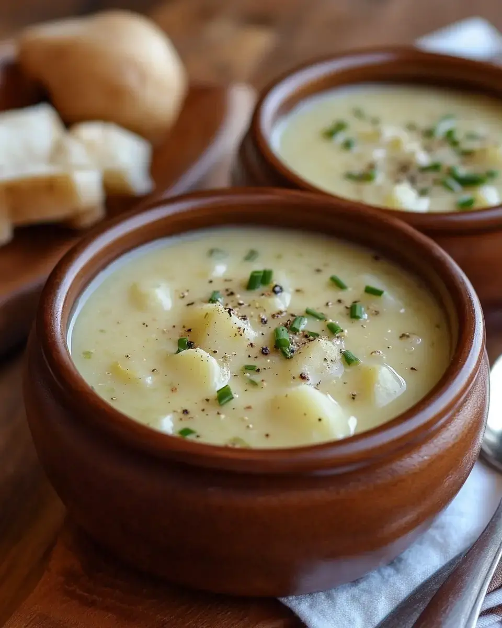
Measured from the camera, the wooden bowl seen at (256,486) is 38.0 centimetres away.
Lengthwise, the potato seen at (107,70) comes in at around 8.6 centimetres.
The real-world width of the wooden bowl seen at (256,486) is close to 14.0 centimetres.
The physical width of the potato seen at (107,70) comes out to 5.6 centimetres.
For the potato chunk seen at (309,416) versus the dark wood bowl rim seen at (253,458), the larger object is the dark wood bowl rim.
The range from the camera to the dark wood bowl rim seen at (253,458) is 37.8 centimetres.
